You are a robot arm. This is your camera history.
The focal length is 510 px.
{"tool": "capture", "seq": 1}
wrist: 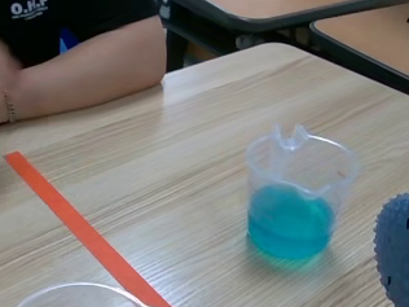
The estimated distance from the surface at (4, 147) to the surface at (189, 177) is 22 cm.
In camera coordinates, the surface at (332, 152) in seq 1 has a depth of 48 cm.
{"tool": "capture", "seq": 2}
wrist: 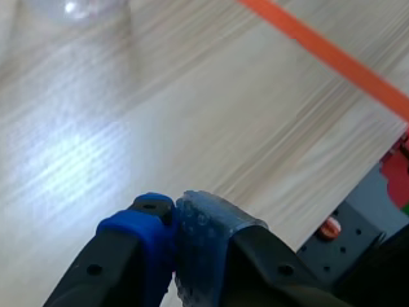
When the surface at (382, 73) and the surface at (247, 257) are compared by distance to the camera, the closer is the surface at (247, 257).
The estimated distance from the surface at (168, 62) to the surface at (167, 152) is 7 cm.
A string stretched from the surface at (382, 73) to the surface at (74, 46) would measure 21 cm.
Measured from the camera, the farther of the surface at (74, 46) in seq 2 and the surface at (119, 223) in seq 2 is the surface at (74, 46) in seq 2.
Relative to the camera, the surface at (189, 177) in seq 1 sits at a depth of 56 cm.
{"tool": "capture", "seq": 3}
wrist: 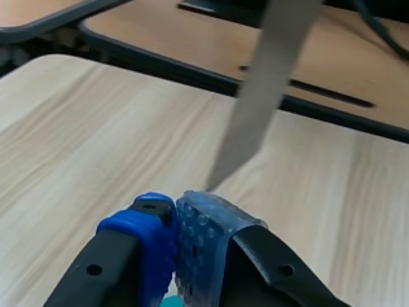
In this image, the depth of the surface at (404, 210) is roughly 48 cm.
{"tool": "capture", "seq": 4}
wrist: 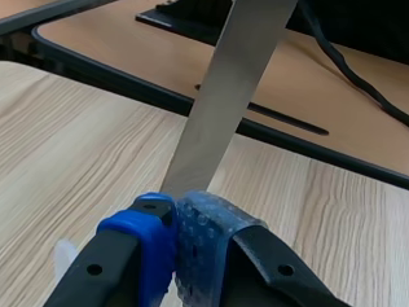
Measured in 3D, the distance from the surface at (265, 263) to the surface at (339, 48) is 95 cm.
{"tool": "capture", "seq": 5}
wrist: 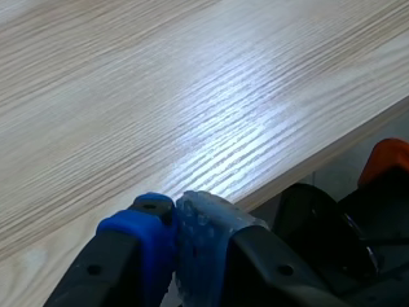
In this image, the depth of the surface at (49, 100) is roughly 29 cm.
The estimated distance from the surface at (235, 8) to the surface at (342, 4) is 6 cm.
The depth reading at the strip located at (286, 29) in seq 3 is 18 cm.
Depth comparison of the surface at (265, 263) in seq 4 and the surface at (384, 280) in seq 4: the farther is the surface at (384, 280) in seq 4.
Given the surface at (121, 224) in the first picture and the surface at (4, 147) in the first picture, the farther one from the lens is the surface at (4, 147) in the first picture.
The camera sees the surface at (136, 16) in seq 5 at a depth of 33 cm.
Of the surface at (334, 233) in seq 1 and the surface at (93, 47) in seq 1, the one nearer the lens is the surface at (334, 233) in seq 1.
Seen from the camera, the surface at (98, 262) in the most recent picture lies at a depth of 9 cm.
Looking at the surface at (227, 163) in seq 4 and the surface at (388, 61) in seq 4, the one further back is the surface at (388, 61) in seq 4.
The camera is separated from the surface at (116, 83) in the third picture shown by 63 cm.
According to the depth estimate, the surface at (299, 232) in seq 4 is 46 cm from the camera.
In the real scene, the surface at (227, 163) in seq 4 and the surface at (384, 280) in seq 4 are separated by 19 cm, point to point.
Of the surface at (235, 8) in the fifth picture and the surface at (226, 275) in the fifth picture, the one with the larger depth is the surface at (235, 8) in the fifth picture.
